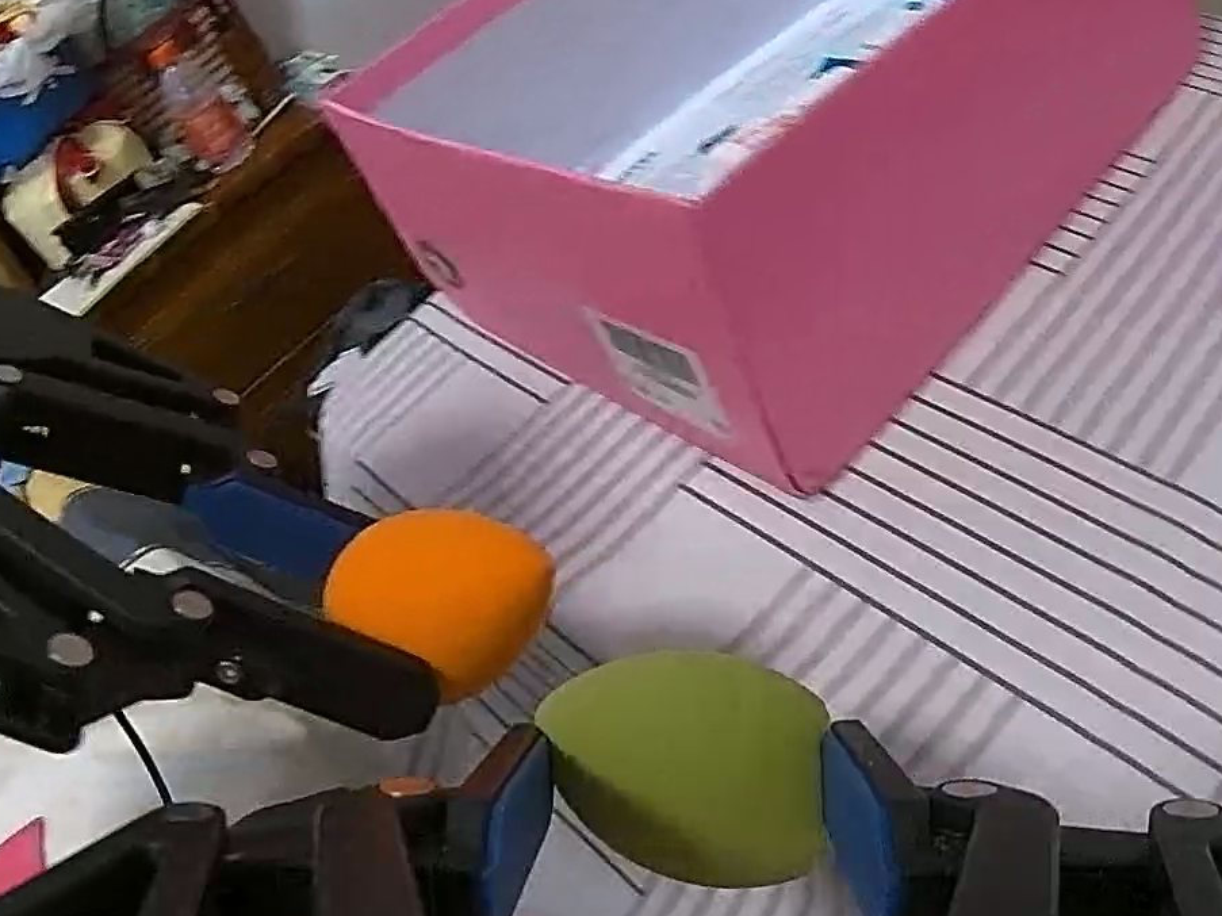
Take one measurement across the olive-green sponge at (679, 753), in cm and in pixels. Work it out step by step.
Actual size ≈ 3.6 cm
Edge pixels: (676, 878), (683, 653)
Size in pixels = √((683 - 676)² + (878 - 653)²) = 225 px
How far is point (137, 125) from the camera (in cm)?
106.8
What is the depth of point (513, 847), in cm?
11.6
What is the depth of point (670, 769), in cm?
14.6
